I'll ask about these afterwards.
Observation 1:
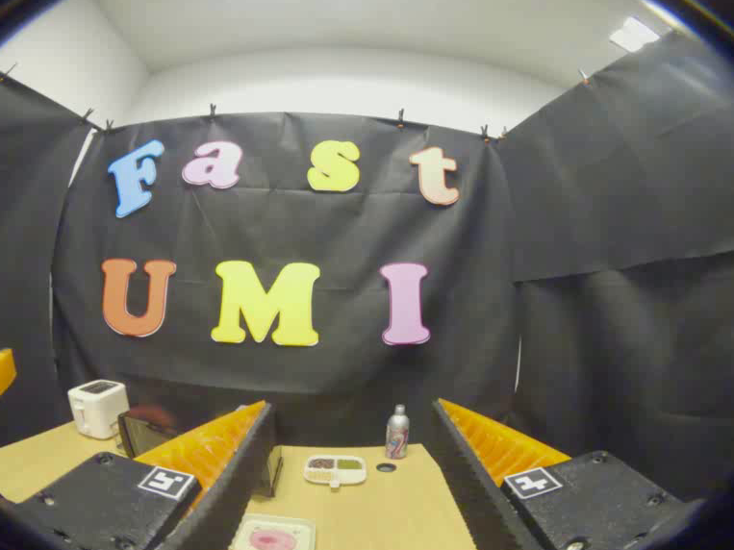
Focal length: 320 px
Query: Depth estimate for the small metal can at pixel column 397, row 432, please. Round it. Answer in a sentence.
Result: The depth of the small metal can at pixel column 397, row 432 is 0.74 meters.
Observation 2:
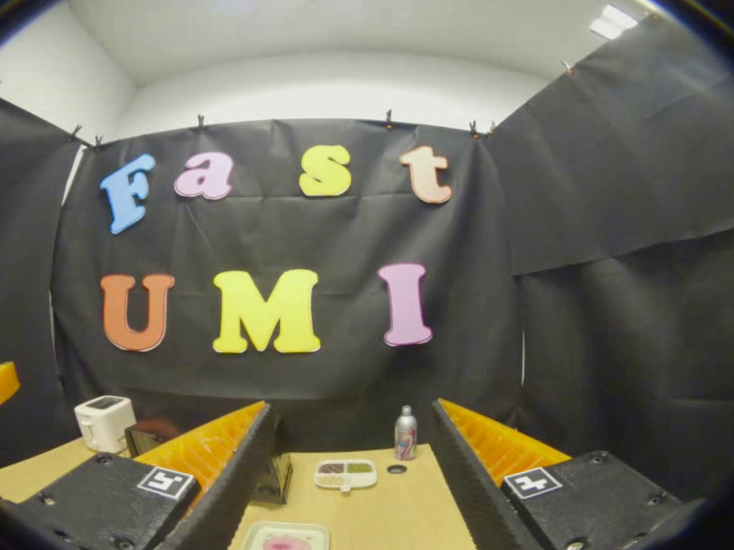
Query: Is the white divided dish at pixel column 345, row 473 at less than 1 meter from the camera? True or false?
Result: True
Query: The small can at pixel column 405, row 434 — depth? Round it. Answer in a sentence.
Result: The small can at pixel column 405, row 434 has a depth from the camera of 0.73 meters.
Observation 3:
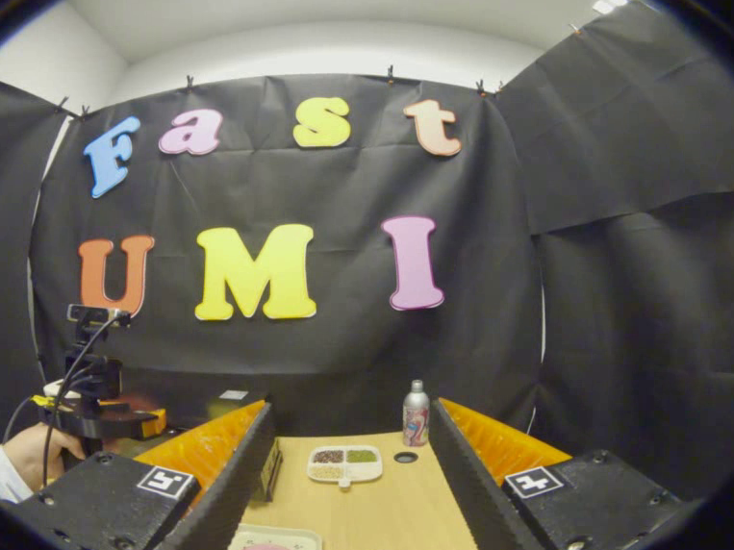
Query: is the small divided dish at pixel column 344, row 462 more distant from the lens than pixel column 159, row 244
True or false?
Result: False
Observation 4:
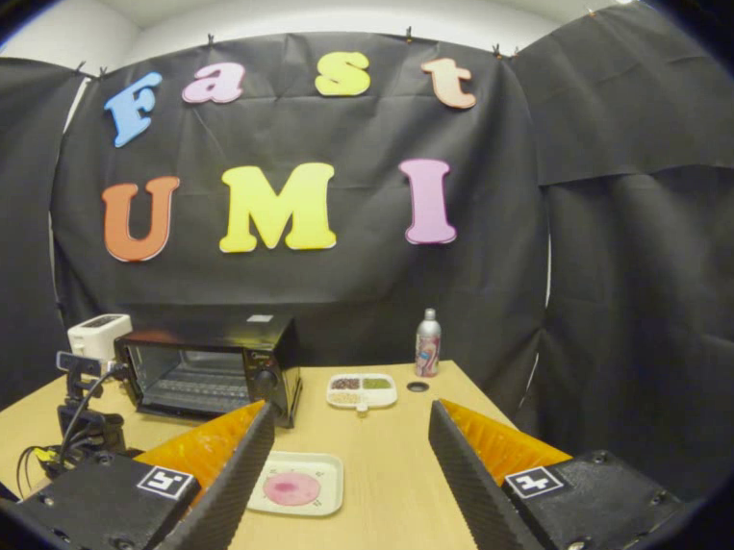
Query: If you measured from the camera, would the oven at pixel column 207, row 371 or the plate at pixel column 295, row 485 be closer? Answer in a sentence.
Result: Comparing the oven at pixel column 207, row 371 and the plate at pixel column 295, row 485, the smaller distance from the camera belongs to the plate.
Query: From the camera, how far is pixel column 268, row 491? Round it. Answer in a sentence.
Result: The camera's distance to pixel column 268, row 491 comes out to 0.32 meters.
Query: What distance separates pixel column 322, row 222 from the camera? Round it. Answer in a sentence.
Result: The camera is separated from pixel column 322, row 222 by 0.87 meters.
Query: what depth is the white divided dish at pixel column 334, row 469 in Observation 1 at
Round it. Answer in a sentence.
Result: Seen from the camera, the white divided dish at pixel column 334, row 469 in Observation 1 lies at a depth of 0.64 meters.
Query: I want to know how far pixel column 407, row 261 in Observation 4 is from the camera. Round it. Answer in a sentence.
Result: The camera is separated from pixel column 407, row 261 in Observation 4 by 0.90 meters.
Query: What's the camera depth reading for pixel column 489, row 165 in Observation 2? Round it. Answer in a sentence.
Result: By my estimate, pixel column 489, row 165 in Observation 2 is 1.16 meters from the camera.
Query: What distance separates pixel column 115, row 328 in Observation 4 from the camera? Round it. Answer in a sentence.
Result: From where the picture was taken, pixel column 115, row 328 in Observation 4 is about 0.67 meters away.
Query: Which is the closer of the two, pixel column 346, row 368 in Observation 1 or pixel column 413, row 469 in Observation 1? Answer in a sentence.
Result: In the comparison between pixel column 346, row 368 in Observation 1 and pixel column 413, row 469 in Observation 1, the closer to the camera is pixel column 413, row 469 in Observation 1.
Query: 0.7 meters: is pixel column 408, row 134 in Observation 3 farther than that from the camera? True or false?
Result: True
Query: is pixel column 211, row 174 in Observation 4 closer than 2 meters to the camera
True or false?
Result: True
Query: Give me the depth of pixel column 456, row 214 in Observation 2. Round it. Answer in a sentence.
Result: The picture puts pixel column 456, row 214 in Observation 2 at a depth of 1.07 meters.
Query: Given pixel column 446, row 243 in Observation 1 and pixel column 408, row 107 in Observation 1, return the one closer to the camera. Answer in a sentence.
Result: Weighing pixel column 446, row 243 in Observation 1 against pixel column 408, row 107 in Observation 1 for camera distance, the nearer is pixel column 446, row 243 in Observation 1.
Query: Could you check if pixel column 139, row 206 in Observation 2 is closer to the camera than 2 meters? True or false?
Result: True
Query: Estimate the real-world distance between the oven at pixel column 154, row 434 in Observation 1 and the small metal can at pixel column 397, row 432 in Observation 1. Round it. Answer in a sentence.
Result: The distance from the oven at pixel column 154, row 434 in Observation 1 to the small metal can at pixel column 397, row 432 in Observation 1 is 0.63 meters.
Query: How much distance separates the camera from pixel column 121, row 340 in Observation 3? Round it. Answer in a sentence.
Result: The camera sees pixel column 121, row 340 in Observation 3 at a depth of 0.71 meters.
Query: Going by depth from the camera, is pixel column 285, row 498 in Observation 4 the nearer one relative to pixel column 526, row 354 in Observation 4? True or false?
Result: True
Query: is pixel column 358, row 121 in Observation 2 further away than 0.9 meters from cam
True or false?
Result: True
